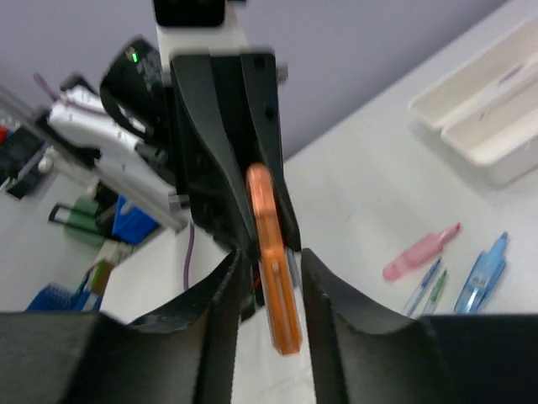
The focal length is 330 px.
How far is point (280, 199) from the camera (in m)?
0.157
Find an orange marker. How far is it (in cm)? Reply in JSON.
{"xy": [279, 296], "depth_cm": 14.1}
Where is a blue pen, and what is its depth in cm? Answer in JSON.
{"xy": [490, 264], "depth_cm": 36.3}
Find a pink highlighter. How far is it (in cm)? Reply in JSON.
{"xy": [430, 246], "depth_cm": 42.1}
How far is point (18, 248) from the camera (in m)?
2.333
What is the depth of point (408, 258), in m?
0.432
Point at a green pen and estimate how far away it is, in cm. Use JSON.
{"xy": [435, 294], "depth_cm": 38.9}
